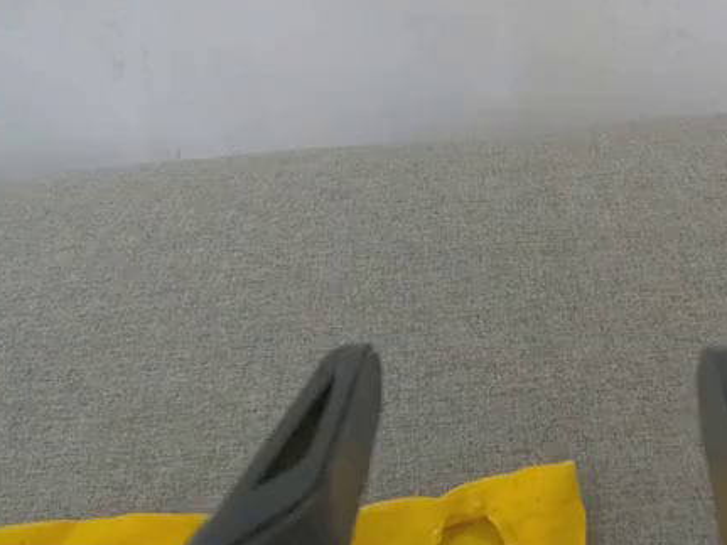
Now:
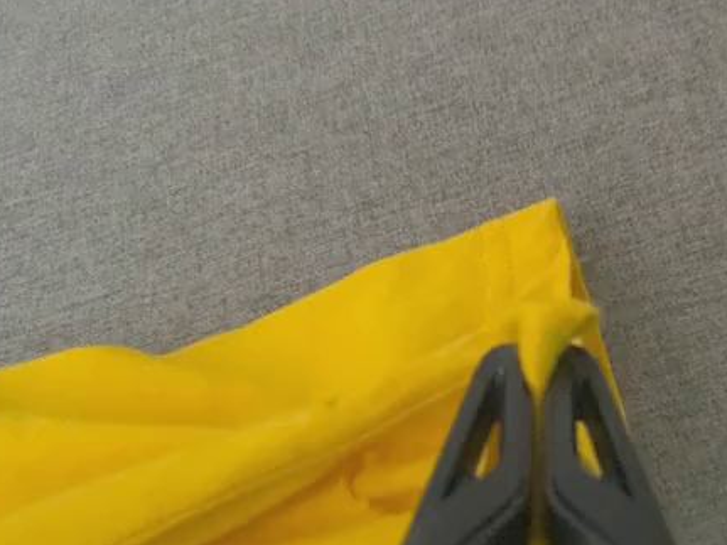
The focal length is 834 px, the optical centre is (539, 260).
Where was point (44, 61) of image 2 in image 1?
[105, 438]
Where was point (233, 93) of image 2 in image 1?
hidden
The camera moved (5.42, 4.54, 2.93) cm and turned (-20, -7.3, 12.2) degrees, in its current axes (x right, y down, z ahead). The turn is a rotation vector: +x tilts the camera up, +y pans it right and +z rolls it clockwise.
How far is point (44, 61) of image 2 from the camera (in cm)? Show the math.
Match in image 1: (105, 438)
Lens distortion: small
With the camera's turn undone = (105, 438) rotated by (20, 7.3, -12.2) degrees = (255, 214)
Shift in x = 255 - 44 = 211 px
Pixels from centre = 255 - 539 = -284 px
Depth = (focal length * move right - pixels from centre * move ahead) / shift = (834 * 5.42 - (-284) * 2.93) / 211 = (4520.28 - (-832.12)) / 211 = 5352.4 / 211 = 25.4 cm
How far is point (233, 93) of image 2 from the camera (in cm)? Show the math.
Match in image 1: hidden, so can't triangulate
Depth: about 22.2 cm
